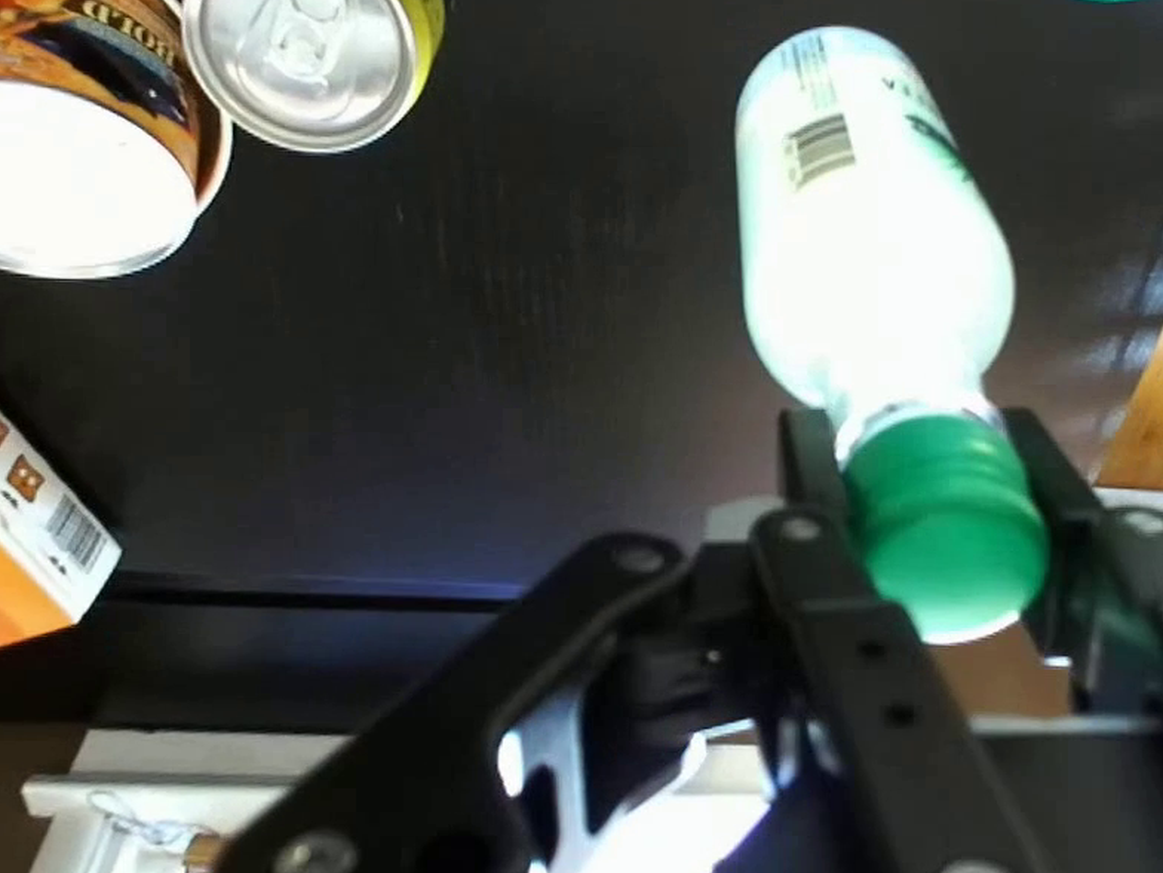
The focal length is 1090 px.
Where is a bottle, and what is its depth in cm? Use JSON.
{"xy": [880, 276], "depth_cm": 17.9}
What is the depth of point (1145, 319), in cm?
51.2
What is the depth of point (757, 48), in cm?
42.1
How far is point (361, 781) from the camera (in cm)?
8.8
